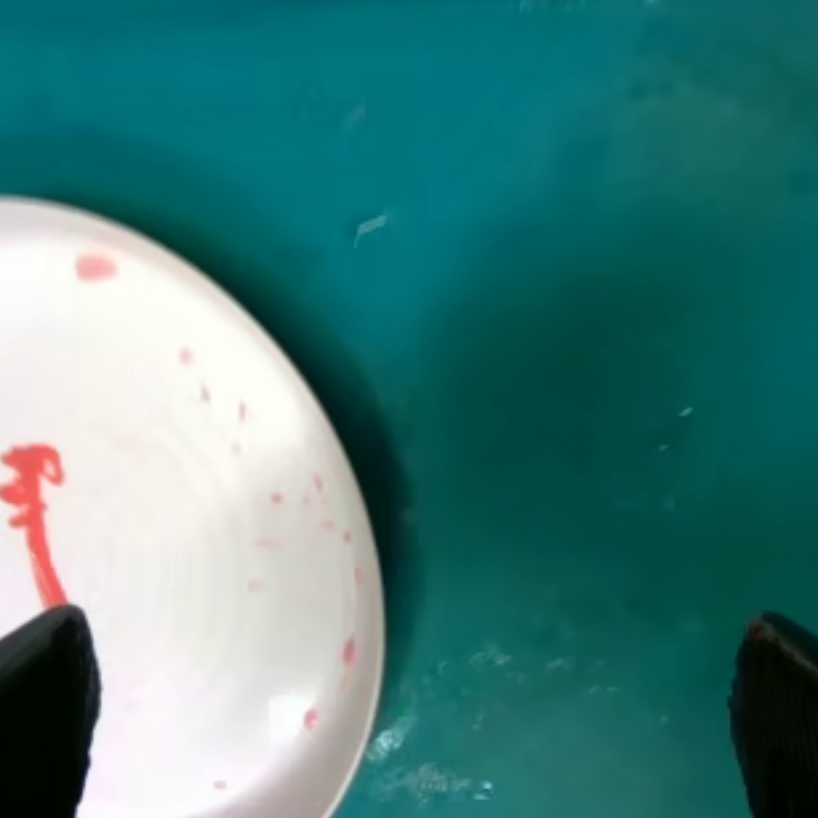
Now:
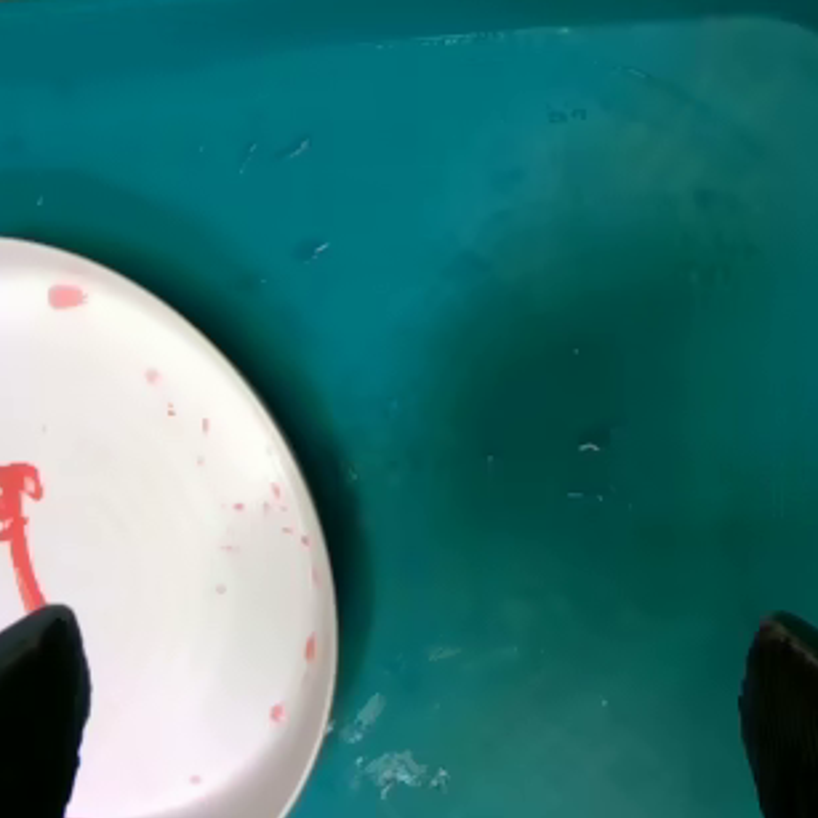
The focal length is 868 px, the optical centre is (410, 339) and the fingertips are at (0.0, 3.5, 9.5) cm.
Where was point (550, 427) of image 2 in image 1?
[613, 425]
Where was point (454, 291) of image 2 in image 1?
[515, 276]
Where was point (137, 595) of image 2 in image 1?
[164, 590]
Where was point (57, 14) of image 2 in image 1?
out of view
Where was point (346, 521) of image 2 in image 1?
[397, 516]
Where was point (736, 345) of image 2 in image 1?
out of view
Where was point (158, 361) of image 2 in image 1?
[192, 340]
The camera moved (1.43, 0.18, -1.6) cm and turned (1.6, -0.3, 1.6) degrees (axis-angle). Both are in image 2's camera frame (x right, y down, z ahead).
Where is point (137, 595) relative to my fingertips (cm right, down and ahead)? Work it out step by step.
In image 1: (164, 590)
Lens distortion: small
Corrected for the turn = (164, 590) rotated by (-1.6, 0.3, -1.6) degrees = (174, 623)
Parallax in x = 174 - 137 = 37 px
Pixels from centre = 174 - 410 = -236 px
Depth = (focal length * move right - pixels from centre * move ahead) / parallax = (868 * 1.43 - (-236) * (-1.6)) / 37 = (1241.24 - 377.6) / 37 = 863.64 / 37 = 23.3 cm
Right of the camera = (x - centre x) * depth / focal length = (137 - 410) * 23.3 / 868 = -7.3 cm
Down from the camera = (y - centre y) * depth / focal length = (595 - 339) * 23.3 / 868 = 6.9 cm
Offset = (right, down, depth) - fingertips = (-7.3, 6.9, 23.3) - (0.0, 3.5, 9.5) = (-7.3, 3.4, 13.8) cm
Between the fingers? no
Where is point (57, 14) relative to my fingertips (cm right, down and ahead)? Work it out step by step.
In image 1: out of view, so can't triangulate
Estimated depth: about 21.3 cm
Right of the camera = (x - centre x) * depth / focal length = (57 - 410) * 21.3 / 868 = -8.7 cm
Down from the camera = (y - centre y) * depth / focal length = (14 - 339) * 21.3 / 868 = -8.0 cm
Offset = (right, down, depth) - fingertips = (-8.7, -8.0, 21.3) - (0.0, 3.5, 9.5) = (-8.7, -11.5, 11.8) cm
Between the fingers? no
